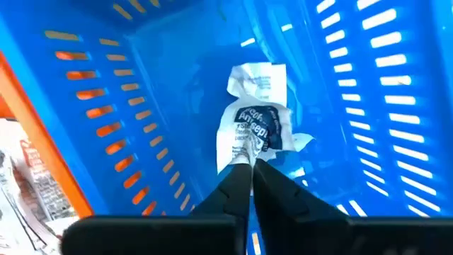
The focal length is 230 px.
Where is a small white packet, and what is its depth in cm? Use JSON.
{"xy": [255, 129], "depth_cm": 11.3}
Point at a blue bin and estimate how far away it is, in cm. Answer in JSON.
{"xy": [151, 52], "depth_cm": 11.1}
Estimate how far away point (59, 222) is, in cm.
11.3
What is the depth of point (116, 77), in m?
0.096
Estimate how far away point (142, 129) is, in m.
0.103
